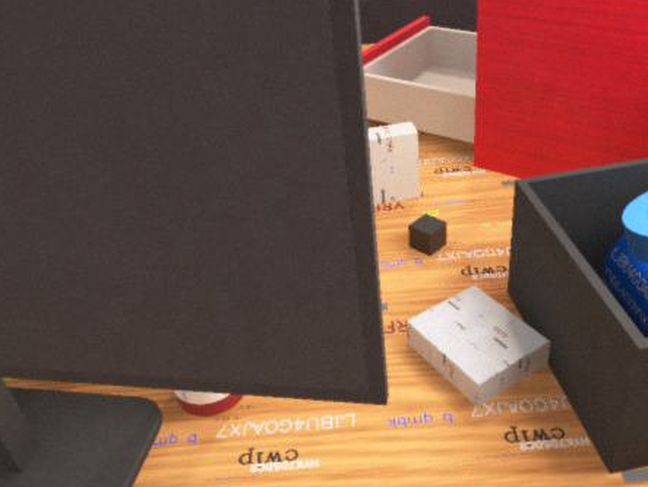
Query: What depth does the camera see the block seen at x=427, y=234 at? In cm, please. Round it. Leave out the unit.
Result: 65
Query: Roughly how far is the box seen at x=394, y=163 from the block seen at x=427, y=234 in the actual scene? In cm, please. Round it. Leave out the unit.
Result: 11
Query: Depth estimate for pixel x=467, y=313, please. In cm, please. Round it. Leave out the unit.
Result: 56
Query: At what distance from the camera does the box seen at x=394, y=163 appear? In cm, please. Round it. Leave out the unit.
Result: 73
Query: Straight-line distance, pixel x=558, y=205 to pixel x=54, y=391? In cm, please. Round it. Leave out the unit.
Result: 44
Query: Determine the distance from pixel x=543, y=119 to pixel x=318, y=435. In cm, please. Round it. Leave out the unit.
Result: 42
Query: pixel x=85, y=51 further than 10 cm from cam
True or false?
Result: True.
